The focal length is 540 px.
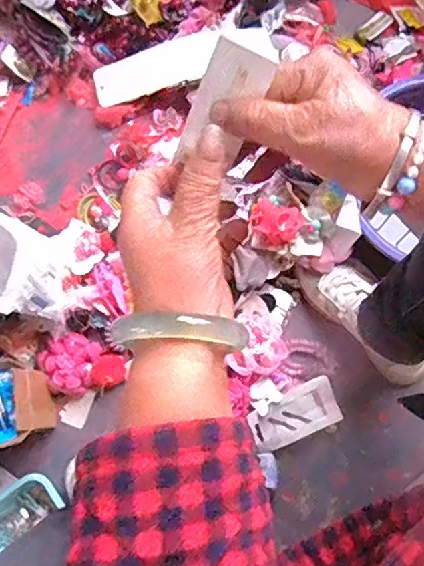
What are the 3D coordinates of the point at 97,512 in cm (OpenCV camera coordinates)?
(-5.2, 10.6, 25.5)

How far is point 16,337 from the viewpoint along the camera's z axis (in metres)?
0.79

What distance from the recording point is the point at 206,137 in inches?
11.33

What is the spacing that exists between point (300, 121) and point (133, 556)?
0.22m

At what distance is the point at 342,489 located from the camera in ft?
2.37

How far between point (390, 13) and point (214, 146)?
2.502 ft

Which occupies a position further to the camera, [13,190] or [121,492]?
[13,190]

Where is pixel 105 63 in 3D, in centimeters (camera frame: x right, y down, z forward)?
(-17.3, -35.9, 88.7)

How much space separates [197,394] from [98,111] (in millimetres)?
712

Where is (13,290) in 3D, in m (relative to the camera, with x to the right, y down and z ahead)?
(-0.228, 0.008, 0.645)

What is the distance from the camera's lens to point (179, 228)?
11.29 inches

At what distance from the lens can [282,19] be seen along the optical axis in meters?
0.86

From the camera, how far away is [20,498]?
0.75 metres

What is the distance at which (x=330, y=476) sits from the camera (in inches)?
28.80

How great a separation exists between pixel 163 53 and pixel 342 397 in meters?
0.60

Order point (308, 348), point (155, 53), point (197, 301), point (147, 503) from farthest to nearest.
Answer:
1. point (155, 53)
2. point (308, 348)
3. point (197, 301)
4. point (147, 503)

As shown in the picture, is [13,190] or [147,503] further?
[13,190]

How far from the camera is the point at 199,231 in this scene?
0.29m

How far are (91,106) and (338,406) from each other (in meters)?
0.61

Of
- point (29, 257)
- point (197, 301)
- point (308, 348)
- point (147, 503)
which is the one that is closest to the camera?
point (147, 503)

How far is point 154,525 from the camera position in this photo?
0.805 feet

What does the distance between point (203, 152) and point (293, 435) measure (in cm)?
54.2

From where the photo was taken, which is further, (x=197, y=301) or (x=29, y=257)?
(x=29, y=257)
